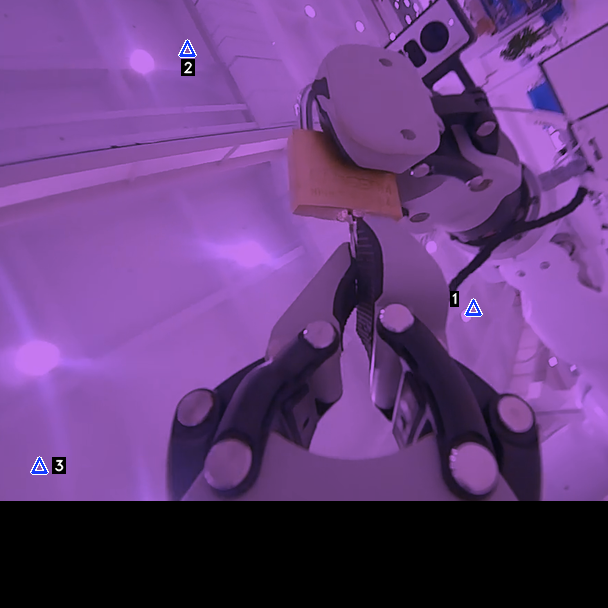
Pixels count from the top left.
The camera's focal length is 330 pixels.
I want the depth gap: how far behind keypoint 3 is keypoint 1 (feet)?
9.3 ft.
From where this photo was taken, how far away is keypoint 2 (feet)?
14.4 ft.
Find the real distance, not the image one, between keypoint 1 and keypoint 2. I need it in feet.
18.6 ft.
